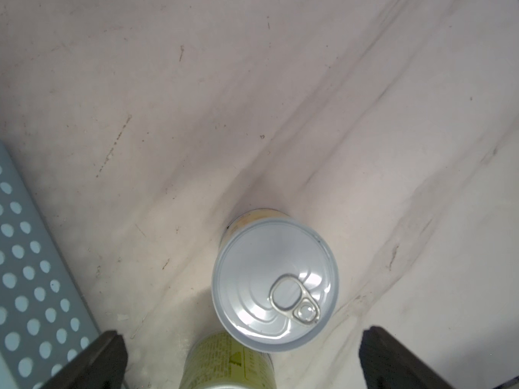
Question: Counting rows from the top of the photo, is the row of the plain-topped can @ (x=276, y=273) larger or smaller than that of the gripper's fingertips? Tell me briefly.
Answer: The row number is smaller for the plain-topped can @ (x=276, y=273).

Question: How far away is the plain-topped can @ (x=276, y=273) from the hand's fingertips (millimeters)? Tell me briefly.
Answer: The distance separating the plain-topped can @ (x=276, y=273) from the fingertips is 62 millimeters.

